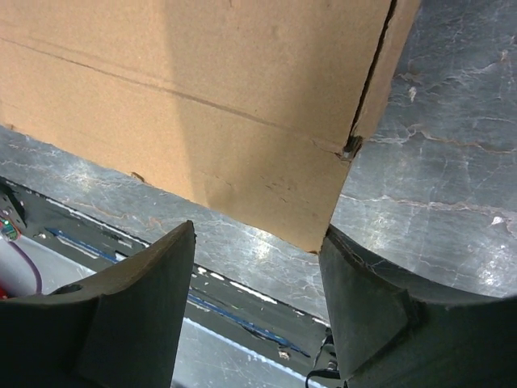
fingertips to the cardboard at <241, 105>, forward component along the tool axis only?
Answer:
0.3 in
